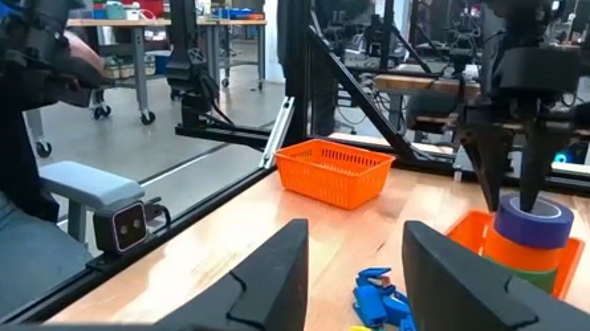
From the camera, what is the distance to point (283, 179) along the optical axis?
0.65 meters

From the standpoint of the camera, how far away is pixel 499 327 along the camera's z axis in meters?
0.06

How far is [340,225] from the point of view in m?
0.54

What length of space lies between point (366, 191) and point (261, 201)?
0.488 ft

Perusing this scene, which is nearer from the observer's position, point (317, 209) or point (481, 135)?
point (481, 135)

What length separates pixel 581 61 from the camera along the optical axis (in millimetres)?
302

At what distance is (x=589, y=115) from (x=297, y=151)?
1.449 ft

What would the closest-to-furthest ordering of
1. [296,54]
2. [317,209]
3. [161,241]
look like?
[161,241]
[317,209]
[296,54]

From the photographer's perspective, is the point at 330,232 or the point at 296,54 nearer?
the point at 330,232

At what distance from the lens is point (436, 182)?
694 mm

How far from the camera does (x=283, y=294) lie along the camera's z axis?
69mm

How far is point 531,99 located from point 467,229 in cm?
21.1

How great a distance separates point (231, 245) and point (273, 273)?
1.424 feet

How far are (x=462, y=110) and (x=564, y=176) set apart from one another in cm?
43.1

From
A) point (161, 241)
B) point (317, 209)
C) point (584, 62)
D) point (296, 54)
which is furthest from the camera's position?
point (296, 54)

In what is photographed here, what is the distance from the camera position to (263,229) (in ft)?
1.75

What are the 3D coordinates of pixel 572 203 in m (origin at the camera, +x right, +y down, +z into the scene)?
(0.415, 0.057, 0.614)

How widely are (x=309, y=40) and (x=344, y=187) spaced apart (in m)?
0.33

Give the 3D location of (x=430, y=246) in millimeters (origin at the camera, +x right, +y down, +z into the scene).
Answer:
(28, 17, 86)

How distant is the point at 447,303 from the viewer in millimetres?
76

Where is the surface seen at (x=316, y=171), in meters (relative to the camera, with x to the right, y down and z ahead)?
(0.031, 0.008, 0.602)

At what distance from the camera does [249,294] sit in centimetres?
6.6
